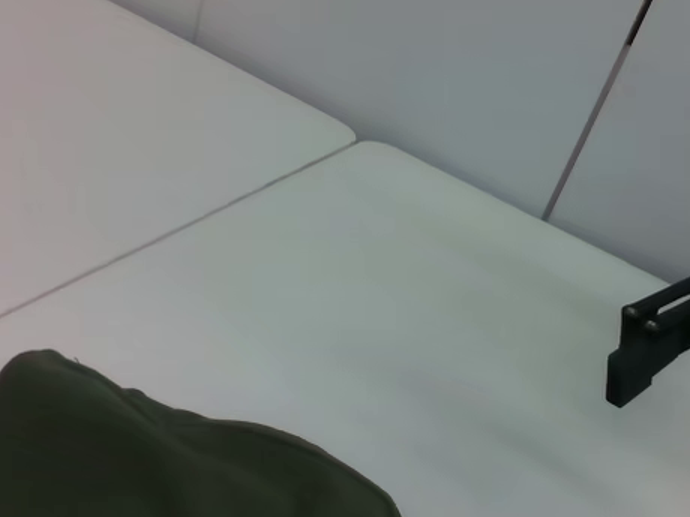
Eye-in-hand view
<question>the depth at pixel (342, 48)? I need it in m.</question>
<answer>0.845 m</answer>
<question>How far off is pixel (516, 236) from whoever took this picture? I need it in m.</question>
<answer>0.756 m</answer>
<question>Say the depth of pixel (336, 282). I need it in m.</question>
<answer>0.603 m</answer>
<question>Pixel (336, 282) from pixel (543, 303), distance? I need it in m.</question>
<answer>0.166 m</answer>
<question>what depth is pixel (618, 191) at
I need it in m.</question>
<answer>0.772 m</answer>
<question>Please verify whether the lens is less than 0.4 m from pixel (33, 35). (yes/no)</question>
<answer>no</answer>
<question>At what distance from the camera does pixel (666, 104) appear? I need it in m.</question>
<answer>0.728 m</answer>
